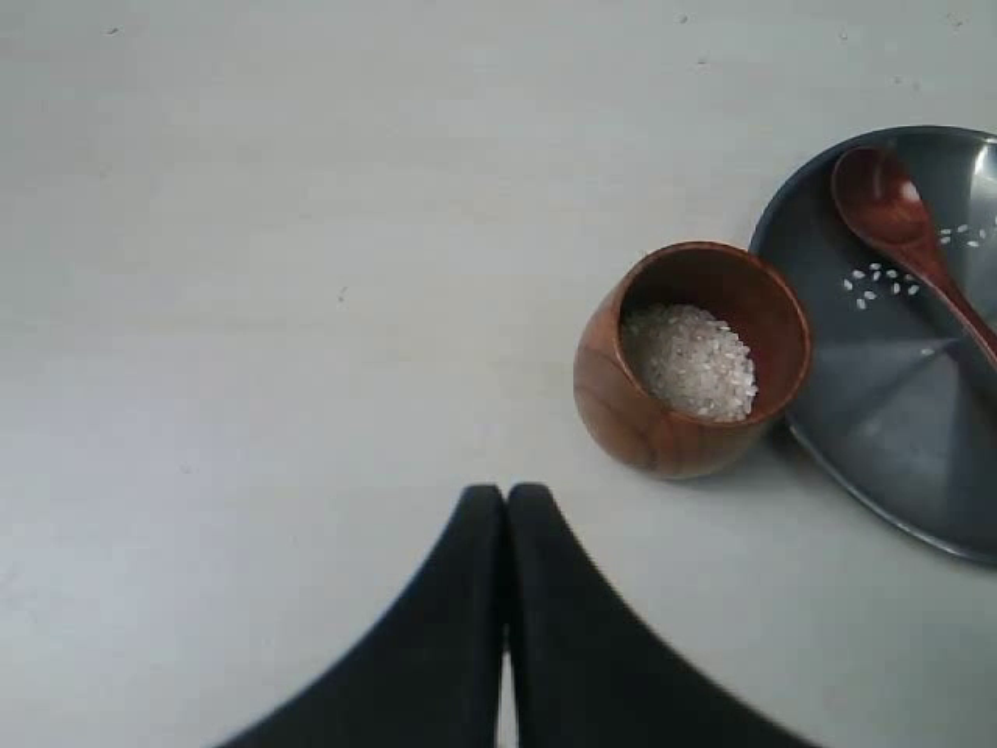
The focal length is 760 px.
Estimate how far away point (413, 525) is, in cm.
29.5
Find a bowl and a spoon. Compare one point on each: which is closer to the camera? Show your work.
Bowl: at (711, 276), depth ~ 27.9 cm
Spoon: at (874, 194), depth ~ 35.9 cm
Comparison: 27.9 < 35.9
Closer: bowl
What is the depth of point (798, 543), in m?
0.303
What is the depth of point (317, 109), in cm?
36.8
